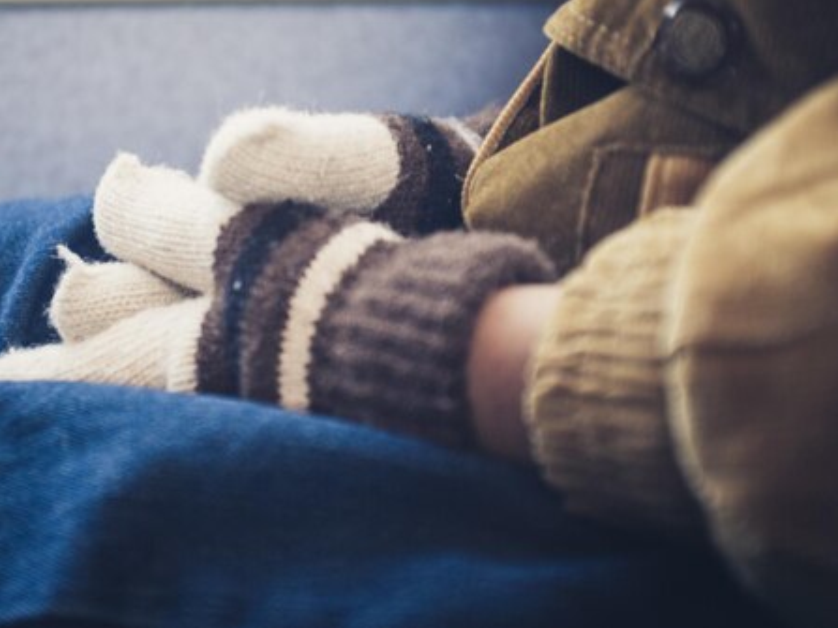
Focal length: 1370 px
Straight-line distance, the knitted mitten seen at (287, 304) to the ribbed knit cuff seen at (612, 383)? Roughly is fine. 114 millimeters
Determine the length of the ribbed knit cuff seen at (612, 383). Roughly is fine. 82 millimeters
How far away does the jacket button seen at (696, 38) sit from the point where this was shot? Roughly is fine. 442 millimeters
